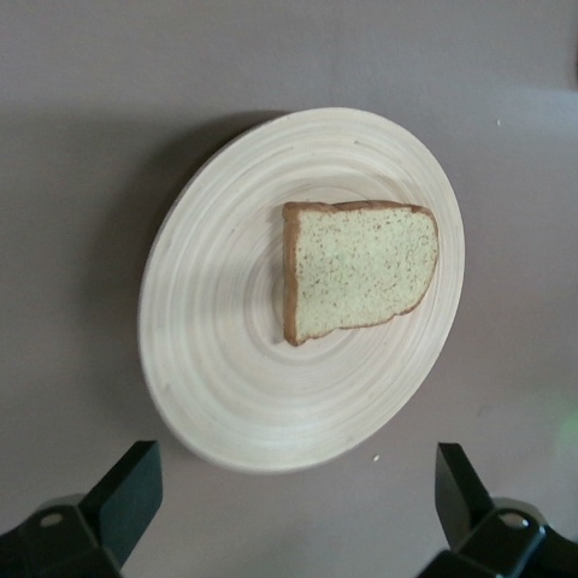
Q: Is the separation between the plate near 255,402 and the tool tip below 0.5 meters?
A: yes
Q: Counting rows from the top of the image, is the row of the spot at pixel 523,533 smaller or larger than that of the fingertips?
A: The row number is larger for the spot at pixel 523,533.
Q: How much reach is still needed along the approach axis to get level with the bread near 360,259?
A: About 0.223 meters.
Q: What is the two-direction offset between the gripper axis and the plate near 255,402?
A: The gripper should go 0.049 meters left and 0.046 meters down.
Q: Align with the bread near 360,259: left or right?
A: Confirmed: right.
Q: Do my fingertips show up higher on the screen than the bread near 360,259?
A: No.
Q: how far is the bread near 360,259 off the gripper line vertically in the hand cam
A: That's 0.071 meters up, gripper frame.
